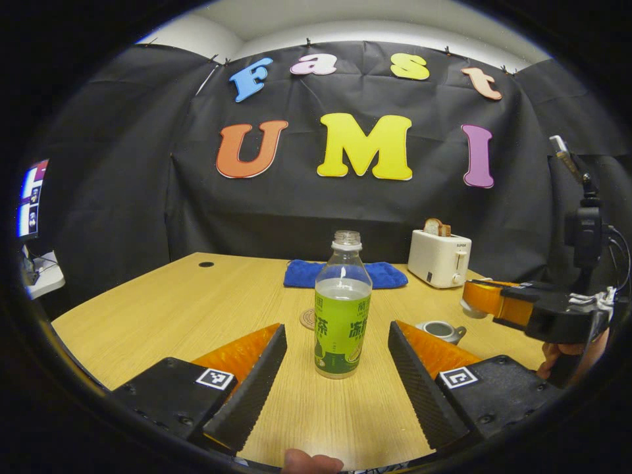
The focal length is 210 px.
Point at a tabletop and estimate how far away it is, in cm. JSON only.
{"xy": [191, 309], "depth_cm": 31.4}
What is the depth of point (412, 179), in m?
0.672
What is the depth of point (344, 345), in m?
0.182
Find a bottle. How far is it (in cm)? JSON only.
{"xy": [342, 316], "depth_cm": 17.5}
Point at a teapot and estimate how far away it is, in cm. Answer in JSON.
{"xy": [440, 330], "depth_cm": 21.7}
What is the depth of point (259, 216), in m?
0.692
